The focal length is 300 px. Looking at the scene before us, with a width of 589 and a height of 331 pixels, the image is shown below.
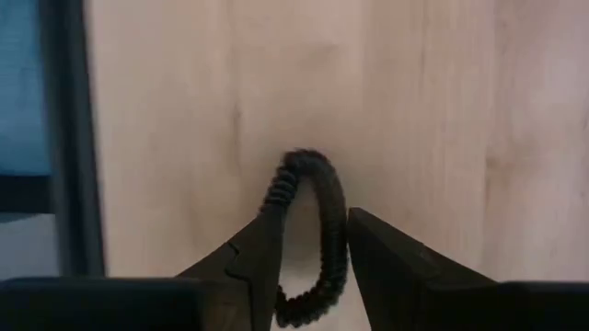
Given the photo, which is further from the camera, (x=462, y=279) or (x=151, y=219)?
(x=151, y=219)

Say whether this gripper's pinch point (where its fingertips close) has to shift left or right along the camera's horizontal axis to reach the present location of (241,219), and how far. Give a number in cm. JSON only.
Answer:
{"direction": "left", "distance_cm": 3.0}

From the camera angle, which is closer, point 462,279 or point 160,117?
point 462,279

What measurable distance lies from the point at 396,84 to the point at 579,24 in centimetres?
6.5

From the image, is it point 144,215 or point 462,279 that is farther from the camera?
point 144,215

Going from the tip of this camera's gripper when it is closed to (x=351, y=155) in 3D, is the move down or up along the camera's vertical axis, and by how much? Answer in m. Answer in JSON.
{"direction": "up", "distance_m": 0.023}

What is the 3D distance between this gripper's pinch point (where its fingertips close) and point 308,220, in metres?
0.007

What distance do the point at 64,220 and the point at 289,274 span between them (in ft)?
0.305

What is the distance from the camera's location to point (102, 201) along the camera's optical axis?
0.118 metres

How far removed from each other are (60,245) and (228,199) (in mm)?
73

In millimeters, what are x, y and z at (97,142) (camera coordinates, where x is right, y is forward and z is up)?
(-76, 115, 10)

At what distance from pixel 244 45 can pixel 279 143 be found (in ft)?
0.124

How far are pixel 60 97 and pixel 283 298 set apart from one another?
114 mm

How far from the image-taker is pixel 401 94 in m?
0.107

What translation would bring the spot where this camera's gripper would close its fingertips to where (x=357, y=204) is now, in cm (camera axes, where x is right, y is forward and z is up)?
(1.4, 0.4, 0.4)

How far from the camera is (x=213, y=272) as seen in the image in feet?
0.197

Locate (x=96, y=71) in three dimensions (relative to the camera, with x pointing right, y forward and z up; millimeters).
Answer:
(-74, 112, 36)

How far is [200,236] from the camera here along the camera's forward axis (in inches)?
4.61

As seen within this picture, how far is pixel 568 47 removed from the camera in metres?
0.103

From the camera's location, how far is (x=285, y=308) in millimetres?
111

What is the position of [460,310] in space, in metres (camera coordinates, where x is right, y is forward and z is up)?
(0.027, 0.046, -0.022)

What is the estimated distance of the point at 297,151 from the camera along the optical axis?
11.1 cm

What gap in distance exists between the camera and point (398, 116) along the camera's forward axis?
108mm

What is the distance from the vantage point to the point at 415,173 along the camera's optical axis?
11.0 cm

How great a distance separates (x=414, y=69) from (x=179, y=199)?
0.100 meters
